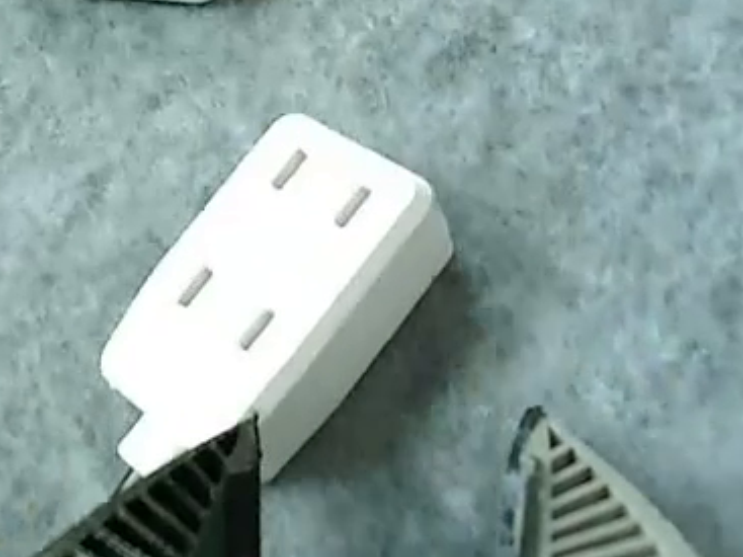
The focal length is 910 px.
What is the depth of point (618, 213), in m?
0.138
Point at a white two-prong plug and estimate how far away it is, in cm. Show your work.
Location: (308, 258)
Edges: (177, 245), (353, 382)
Size in pixels = √((353 − 177)² + (382 − 245)²) = 223 px
Physical size ≈ 3.3 cm
Depth = focal length × physical size ÷ size in pixels = 910 × 3.3 ÷ 223 = 13.5 cm
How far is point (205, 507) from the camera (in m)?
0.109
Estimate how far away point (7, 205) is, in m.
0.166
